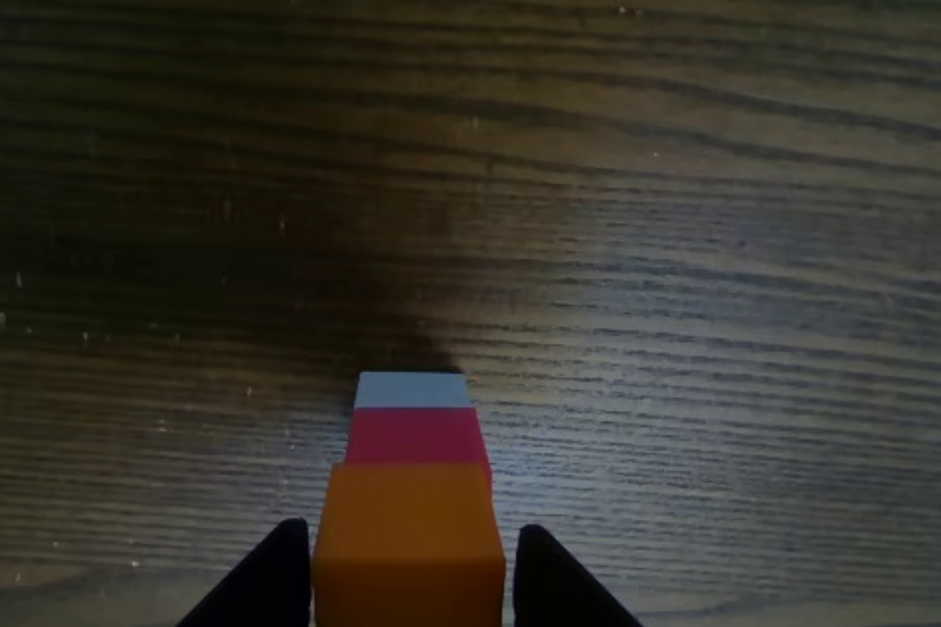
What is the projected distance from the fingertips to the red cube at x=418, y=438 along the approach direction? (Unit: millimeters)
27 mm

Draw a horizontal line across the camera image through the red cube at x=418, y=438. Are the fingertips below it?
yes

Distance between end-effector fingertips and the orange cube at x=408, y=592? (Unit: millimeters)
11 mm

